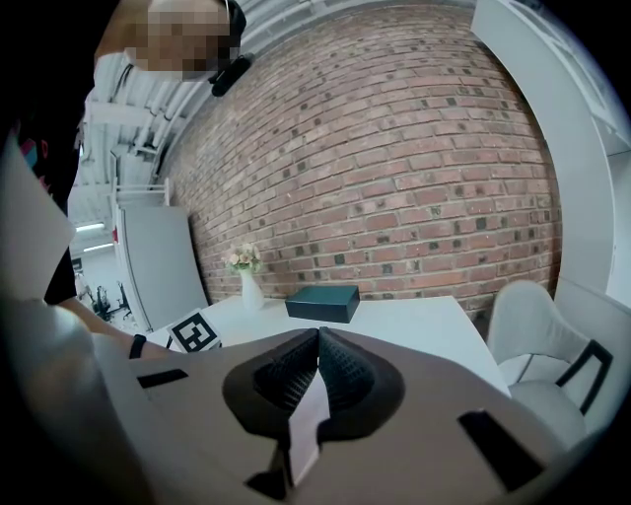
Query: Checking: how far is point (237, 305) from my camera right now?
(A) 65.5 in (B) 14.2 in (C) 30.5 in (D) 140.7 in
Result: C
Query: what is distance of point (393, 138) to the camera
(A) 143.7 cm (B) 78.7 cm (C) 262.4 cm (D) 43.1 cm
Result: D
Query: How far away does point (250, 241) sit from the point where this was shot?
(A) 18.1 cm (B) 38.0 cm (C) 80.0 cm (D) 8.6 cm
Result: C
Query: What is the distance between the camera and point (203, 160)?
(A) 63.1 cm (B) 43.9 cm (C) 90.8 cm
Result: C
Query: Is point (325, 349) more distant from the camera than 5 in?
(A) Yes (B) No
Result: B
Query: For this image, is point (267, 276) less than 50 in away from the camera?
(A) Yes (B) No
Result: A
